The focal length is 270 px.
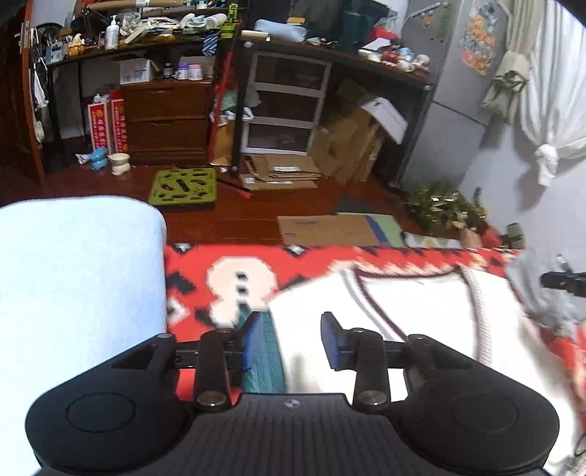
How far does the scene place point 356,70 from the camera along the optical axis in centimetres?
125.5

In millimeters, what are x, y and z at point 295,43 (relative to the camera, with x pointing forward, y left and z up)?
(929, -10, 930)

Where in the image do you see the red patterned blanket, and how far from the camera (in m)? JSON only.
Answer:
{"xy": [311, 256], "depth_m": 0.317}

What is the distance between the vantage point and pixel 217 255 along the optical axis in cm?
28.8

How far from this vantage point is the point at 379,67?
1041mm

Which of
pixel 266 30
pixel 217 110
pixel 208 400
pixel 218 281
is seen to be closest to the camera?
pixel 208 400

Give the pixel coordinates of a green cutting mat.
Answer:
(264, 359)

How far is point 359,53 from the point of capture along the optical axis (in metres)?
1.026

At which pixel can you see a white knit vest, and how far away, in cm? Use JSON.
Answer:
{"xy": [414, 311], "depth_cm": 27.6}

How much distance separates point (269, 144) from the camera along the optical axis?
62.12 inches

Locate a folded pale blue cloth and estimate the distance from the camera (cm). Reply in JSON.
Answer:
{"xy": [76, 286], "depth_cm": 13.4}

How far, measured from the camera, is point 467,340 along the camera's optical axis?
0.252 meters

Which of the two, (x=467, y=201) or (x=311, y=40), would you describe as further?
(x=467, y=201)

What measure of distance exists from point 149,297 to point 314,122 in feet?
5.252

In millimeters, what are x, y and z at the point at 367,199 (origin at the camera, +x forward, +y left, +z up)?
(1418, -404, 304)

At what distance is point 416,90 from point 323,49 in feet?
1.832

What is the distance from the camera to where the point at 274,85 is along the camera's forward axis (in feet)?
4.313

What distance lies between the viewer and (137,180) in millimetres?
1213

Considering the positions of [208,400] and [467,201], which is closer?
[208,400]

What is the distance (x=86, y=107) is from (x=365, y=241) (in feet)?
6.055

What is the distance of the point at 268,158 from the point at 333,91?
57.0cm
